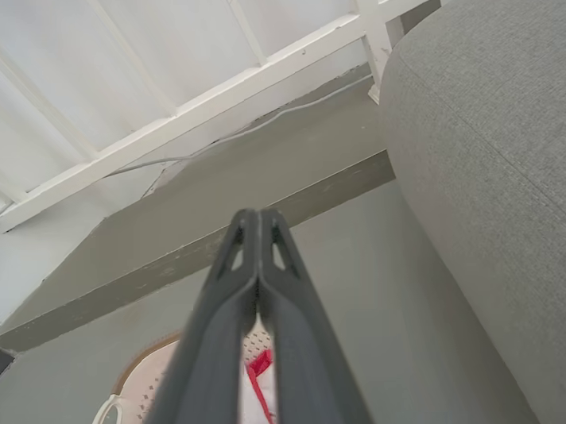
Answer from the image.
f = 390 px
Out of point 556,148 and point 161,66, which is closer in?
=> point 556,148
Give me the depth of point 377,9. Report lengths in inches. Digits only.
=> 26.6
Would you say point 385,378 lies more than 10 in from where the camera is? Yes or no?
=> yes
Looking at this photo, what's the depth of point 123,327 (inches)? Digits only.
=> 30.9
